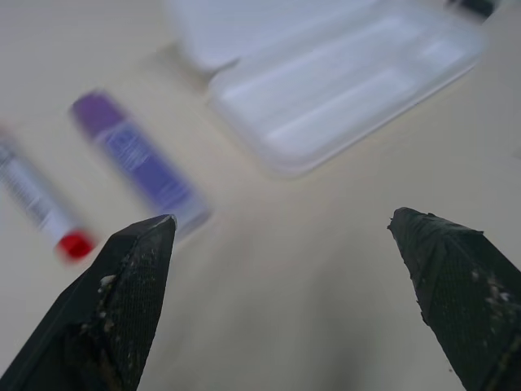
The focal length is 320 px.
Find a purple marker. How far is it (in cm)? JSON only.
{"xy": [106, 122], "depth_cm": 21.5}
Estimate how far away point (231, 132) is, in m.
0.225
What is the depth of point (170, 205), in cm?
17.8
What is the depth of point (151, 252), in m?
0.081
